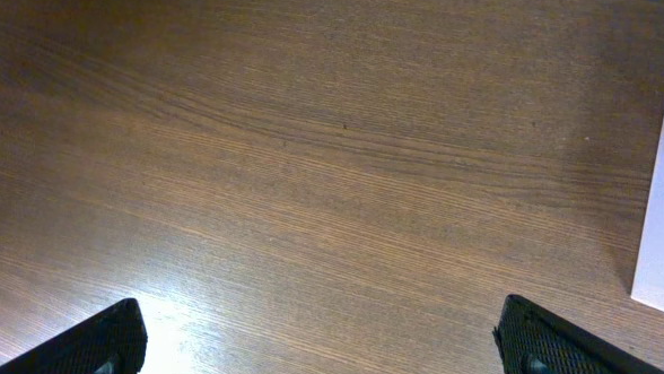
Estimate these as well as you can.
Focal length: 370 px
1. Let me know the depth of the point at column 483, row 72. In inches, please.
12.3 inches
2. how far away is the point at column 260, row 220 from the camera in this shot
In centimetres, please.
34.3 centimetres
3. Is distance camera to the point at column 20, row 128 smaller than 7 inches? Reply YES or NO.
NO
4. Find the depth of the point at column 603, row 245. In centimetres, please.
28.6 centimetres
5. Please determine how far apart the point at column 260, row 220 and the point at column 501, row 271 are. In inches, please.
8.4 inches
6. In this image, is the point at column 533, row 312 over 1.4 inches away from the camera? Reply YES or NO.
YES
